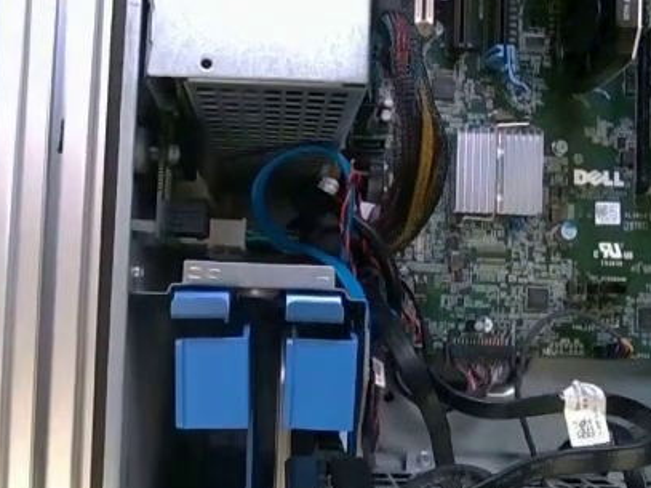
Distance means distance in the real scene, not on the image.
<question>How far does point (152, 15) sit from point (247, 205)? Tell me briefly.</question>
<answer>Point (247, 205) and point (152, 15) sit about 10.0 centimetres from each other.</answer>
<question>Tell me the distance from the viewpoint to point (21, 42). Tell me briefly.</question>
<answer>Along the camera's viewing axis, point (21, 42) is 34.5 centimetres out.</answer>
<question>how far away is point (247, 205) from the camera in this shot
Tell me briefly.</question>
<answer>Point (247, 205) is at a depth of 26.4 centimetres.</answer>
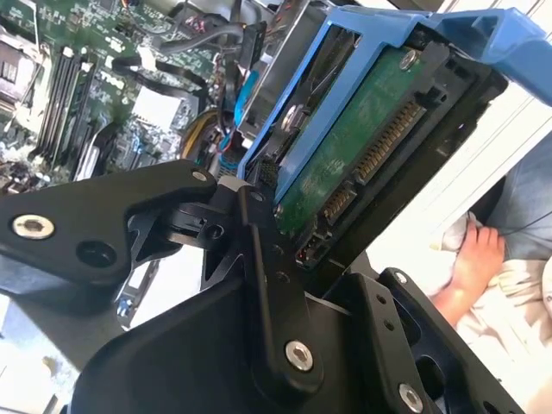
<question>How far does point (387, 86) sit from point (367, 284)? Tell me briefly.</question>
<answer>Point (367, 284) and point (387, 86) sit about 5.7 centimetres from each other.</answer>
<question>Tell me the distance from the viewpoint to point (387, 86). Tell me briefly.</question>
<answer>Along the camera's viewing axis, point (387, 86) is 9.7 centimetres out.</answer>
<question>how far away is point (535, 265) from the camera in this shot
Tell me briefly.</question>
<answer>Point (535, 265) is at a depth of 74.3 centimetres.</answer>
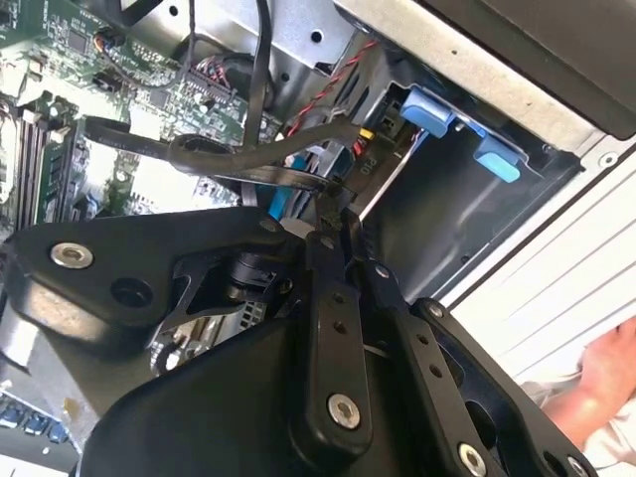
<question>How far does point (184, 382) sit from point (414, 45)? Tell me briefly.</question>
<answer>Point (414, 45) and point (184, 382) sit about 10.0 centimetres from each other.</answer>
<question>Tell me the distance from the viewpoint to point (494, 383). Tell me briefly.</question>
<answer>Along the camera's viewing axis, point (494, 383) is 9.3 centimetres out.</answer>
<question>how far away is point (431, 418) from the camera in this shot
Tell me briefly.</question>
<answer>Point (431, 418) is at a depth of 7.0 centimetres.</answer>
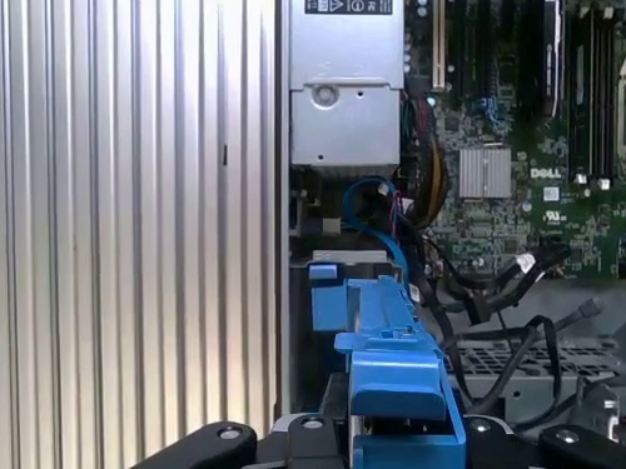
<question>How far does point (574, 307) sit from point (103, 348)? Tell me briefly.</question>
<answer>Point (103, 348) and point (574, 307) sit about 43.5 centimetres from each other.</answer>
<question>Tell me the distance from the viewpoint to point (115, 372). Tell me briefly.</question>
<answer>Along the camera's viewing axis, point (115, 372) is 47.5 centimetres out.</answer>
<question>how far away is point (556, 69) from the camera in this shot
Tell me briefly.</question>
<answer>Point (556, 69) is at a depth of 34.4 centimetres.</answer>
